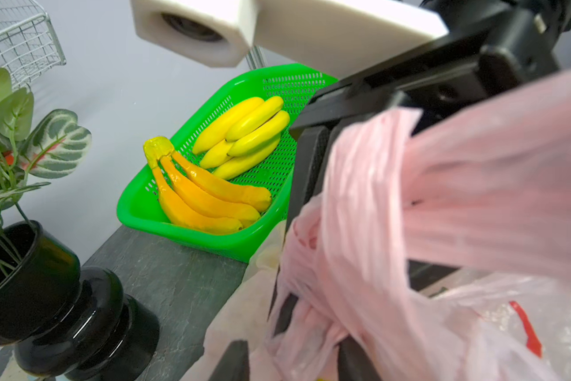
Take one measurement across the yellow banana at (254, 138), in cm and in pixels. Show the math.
Actual size ~ 12.6 cm
Edges: (229, 157), (288, 115)
Size in pixels = sqrt((288 - 229)**2 + (157 - 115)**2) = 72 px
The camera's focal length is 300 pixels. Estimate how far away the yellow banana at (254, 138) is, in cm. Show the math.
Distance = focal length * actual size / size in pixels = 300 * 12.6 / 72 = 52.5 cm
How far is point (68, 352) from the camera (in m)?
0.274
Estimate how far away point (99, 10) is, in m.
0.503
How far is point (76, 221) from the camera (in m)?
0.529
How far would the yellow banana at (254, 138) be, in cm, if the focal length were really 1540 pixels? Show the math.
Distance = focal length * actual size / size in pixels = 1540 * 12.6 / 72 = 269.5 cm
